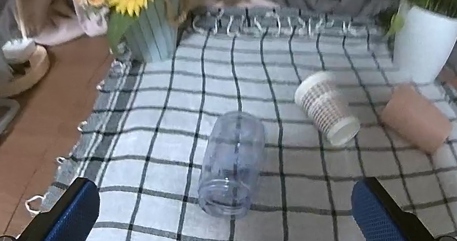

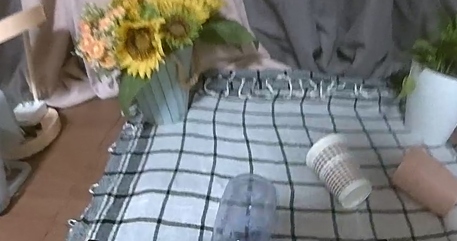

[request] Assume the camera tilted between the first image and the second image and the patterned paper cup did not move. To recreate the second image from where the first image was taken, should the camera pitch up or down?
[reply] up
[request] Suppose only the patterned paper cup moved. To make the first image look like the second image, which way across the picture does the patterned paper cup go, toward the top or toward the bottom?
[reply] toward the bottom
